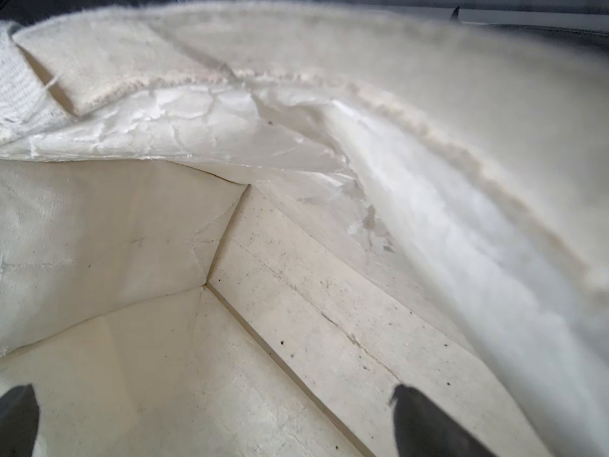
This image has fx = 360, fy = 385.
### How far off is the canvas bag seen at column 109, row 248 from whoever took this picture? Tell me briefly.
Close to 253 mm.

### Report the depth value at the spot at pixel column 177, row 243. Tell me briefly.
About 323 mm.

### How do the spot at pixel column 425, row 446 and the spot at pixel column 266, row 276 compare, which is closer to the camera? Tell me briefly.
the spot at pixel column 425, row 446

